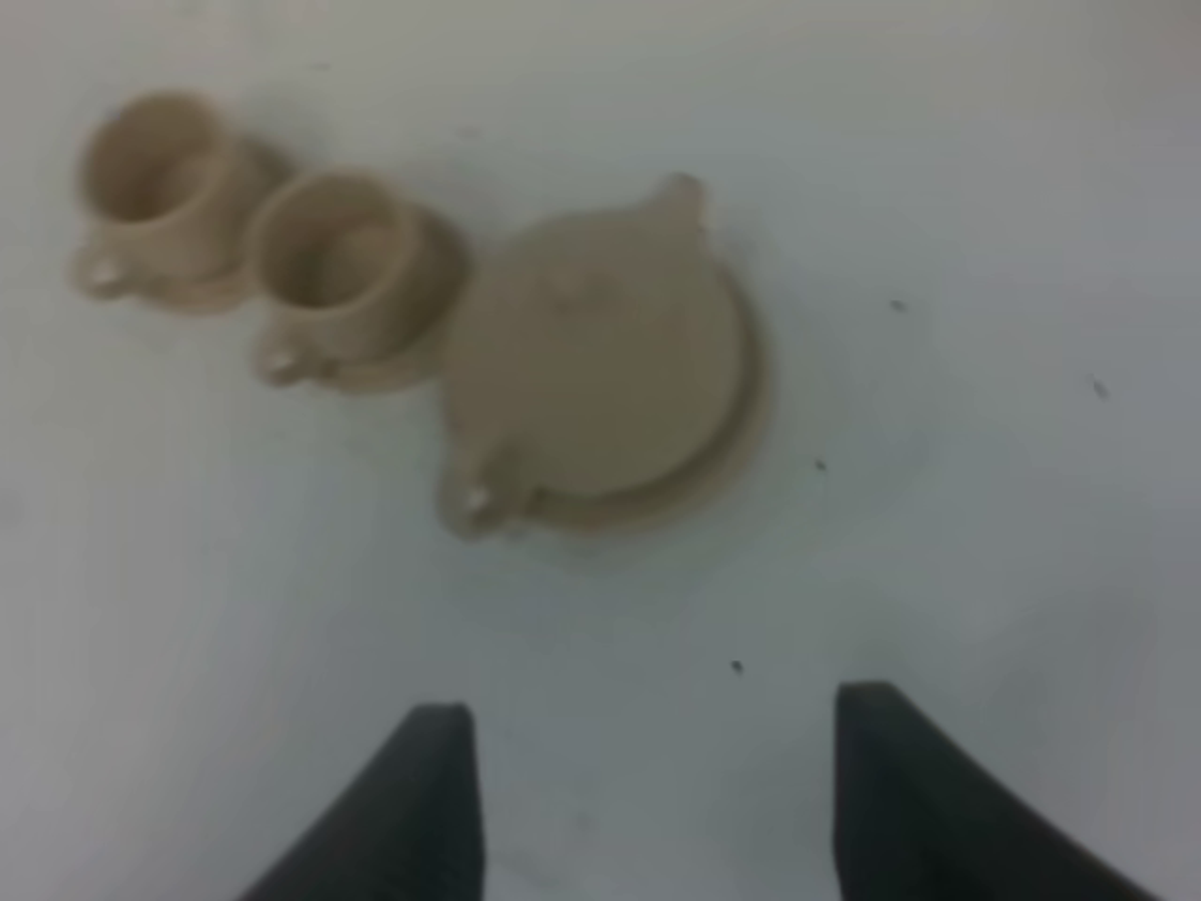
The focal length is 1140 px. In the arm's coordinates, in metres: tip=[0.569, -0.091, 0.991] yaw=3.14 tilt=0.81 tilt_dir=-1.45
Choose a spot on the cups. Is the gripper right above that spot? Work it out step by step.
Cups: at (160, 167)
Going straight down, the gripper lands at: (684, 869)
Error right in the picture ≈ -0.175 m
Error up in the picture ≈ 0.235 m
Picture right, in the arm's axes = (cos(yaw), sin(yaw)) = (cos(3.14), sin(3.14)) = (-1.000, 0.002)
Picture up, in the arm's axes = (-sin(yaw), cos(yaw)) = (-0.002, -1.000)
Move = error right × picture right + error up × picture up = -0.175 × (-1.000, 0.002) + 0.235 × (-0.002, -1.000) = (0.175, -0.235) m
Goal = tip + move = (0.569, -0.091) + (0.175, -0.235) = (0.744, -0.326) m
Length of the move = √(0.175² + (-0.235)²) = 0.293 m
Lined up (within 0.02 m)? 0.293 ≥ 0.02, so no
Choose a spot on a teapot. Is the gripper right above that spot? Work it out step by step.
Teapot: at (601, 355)
Going straight down, the gripper lands at: (684, 869)
Error right in the picture ≈ -0.017 m
Error up in the picture ≈ 0.132 m
Picture right, in the arm's axes = (cos(yaw), sin(yaw)) = (cos(3.14), sin(3.14)) = (-1.000, 0.002)
Picture up, in the arm's axes = (-sin(yaw), cos(yaw)) = (-0.002, -1.000)
Move = error right × picture right + error up × picture up = -0.017 × (-1.000, 0.002) + 0.132 × (-0.002, -1.000) = (0.017, -0.132) m
Goal = tip + move = (0.569, -0.091) + (0.017, -0.132) = (0.586, -0.223) m
Length of the move = √(0.017² + (-0.132)²) = 0.133 m
Lined up (within 0.02 m)? 0.133 ≥ 0.02, so no
